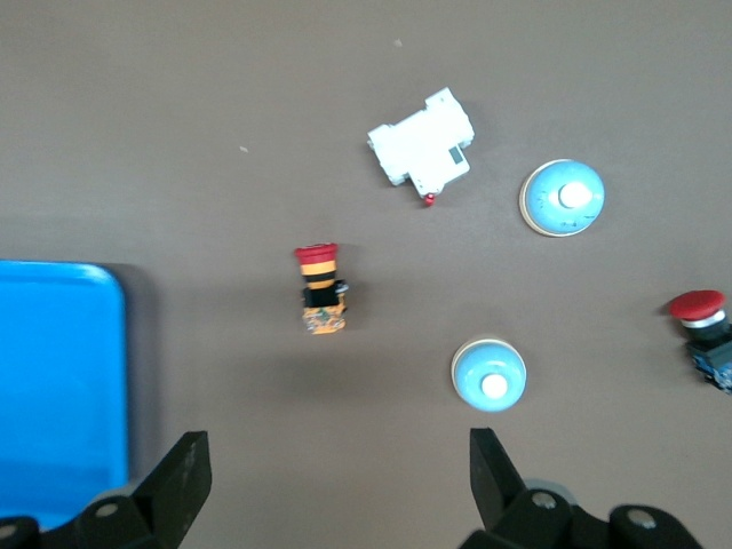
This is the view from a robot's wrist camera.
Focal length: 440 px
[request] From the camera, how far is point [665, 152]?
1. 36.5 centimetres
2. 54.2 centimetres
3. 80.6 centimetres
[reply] 1. 36.5 centimetres
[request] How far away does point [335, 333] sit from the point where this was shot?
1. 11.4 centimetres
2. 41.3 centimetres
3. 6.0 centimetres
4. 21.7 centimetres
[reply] 2. 41.3 centimetres
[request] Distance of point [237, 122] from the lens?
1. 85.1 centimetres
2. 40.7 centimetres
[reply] 2. 40.7 centimetres
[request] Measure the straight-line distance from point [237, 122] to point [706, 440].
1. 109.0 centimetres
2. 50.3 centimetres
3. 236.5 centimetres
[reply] 2. 50.3 centimetres
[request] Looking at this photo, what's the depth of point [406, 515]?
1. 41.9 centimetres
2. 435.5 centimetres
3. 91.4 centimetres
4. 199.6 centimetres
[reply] 1. 41.9 centimetres
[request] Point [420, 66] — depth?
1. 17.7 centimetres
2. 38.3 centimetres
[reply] 2. 38.3 centimetres
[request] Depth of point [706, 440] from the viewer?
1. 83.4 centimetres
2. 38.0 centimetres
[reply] 2. 38.0 centimetres
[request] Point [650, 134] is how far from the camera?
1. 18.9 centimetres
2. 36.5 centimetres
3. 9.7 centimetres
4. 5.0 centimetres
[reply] 2. 36.5 centimetres
